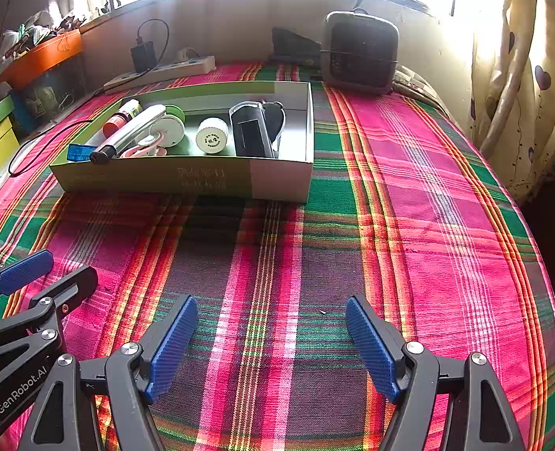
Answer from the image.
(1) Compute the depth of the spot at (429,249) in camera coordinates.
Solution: 144 mm
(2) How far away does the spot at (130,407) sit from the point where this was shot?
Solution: 41 mm
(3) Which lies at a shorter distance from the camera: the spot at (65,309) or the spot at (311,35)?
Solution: The spot at (65,309)
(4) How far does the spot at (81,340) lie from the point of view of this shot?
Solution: 98 mm
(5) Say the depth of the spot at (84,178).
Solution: 163 mm
